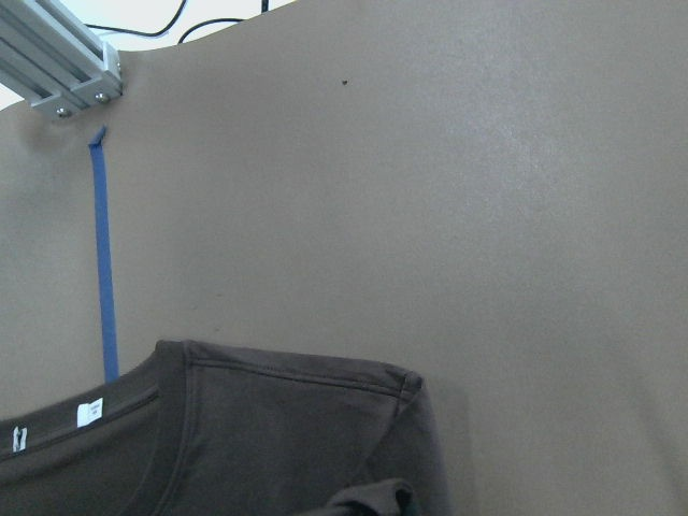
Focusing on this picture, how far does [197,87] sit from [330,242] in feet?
0.518

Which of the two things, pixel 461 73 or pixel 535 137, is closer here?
pixel 535 137

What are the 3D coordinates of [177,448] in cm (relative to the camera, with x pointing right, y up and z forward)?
(-9.6, -11.0, 28.5)

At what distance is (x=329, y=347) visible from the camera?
281 mm

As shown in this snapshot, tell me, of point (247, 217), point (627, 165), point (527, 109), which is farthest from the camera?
point (247, 217)

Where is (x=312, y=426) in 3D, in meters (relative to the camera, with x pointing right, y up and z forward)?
(-0.018, -0.092, 0.270)

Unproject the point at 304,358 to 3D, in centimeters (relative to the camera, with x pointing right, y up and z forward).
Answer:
(-2.3, -5.8, 28.2)

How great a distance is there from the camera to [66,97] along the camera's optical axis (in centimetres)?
35.2

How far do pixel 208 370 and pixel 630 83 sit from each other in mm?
293

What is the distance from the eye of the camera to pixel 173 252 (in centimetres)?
32.3

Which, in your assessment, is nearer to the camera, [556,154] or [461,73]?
[556,154]

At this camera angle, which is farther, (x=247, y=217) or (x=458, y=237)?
(x=247, y=217)

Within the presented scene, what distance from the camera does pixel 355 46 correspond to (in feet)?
1.083

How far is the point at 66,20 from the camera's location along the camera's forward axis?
1.035 feet

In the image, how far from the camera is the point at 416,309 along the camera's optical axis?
0.275 metres

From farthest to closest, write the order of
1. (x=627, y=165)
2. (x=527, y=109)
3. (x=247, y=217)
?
(x=247, y=217)
(x=527, y=109)
(x=627, y=165)

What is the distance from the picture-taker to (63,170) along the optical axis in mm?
364

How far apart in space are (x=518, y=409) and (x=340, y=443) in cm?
9.4

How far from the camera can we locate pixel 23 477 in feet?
1.007

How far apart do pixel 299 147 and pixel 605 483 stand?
0.249m

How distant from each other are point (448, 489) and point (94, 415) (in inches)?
8.46

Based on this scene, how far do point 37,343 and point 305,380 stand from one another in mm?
191

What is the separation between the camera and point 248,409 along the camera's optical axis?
281mm
